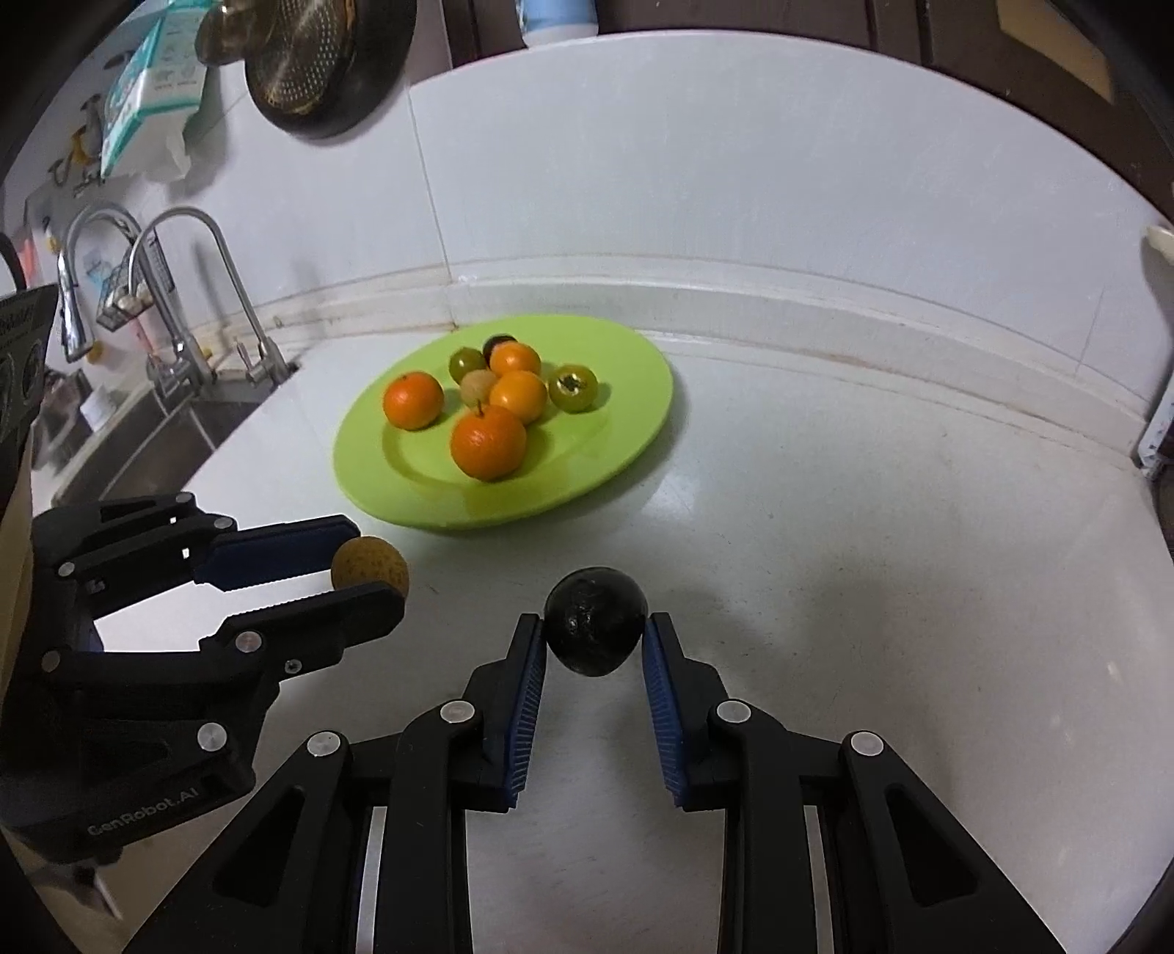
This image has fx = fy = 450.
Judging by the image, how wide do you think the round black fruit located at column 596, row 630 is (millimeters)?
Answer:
Maybe 28 mm.
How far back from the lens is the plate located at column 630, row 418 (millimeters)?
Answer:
It's roughly 242 mm from the lens.
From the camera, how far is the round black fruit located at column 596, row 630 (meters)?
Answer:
0.109 m, roughly.
